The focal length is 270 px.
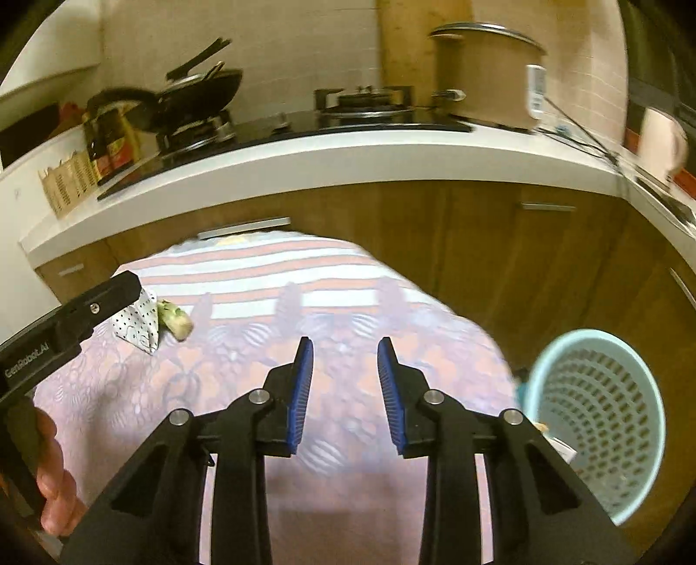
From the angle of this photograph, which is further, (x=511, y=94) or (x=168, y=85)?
(x=511, y=94)

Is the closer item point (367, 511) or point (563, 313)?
point (367, 511)

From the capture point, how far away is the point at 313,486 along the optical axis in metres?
0.136

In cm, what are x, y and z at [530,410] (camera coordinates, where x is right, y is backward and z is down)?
(18.0, -19.4, 12.5)

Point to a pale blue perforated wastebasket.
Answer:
[596,417]

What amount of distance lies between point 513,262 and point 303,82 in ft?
2.509

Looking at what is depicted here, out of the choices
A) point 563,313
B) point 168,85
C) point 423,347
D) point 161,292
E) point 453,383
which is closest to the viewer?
point 453,383

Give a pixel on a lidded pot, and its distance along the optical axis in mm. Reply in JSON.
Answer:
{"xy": [487, 74], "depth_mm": 340}

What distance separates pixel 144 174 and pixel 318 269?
390 mm

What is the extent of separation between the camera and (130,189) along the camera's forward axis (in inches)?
12.79

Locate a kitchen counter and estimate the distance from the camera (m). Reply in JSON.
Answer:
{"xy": [304, 163], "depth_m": 0.294}

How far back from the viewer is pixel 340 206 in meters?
0.350

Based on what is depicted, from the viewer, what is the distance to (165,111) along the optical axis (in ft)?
1.166

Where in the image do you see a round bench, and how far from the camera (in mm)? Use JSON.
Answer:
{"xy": [356, 490], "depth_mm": 133}

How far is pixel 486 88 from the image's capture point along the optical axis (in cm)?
36.2

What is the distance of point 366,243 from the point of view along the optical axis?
15.51 inches

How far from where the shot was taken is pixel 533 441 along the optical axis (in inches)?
2.01

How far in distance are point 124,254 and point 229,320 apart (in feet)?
1.080

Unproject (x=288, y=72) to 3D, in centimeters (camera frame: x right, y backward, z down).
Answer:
(-18.1, -62.4, -65.1)

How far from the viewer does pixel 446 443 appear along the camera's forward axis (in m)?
0.056

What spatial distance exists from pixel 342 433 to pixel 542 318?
0.654 meters
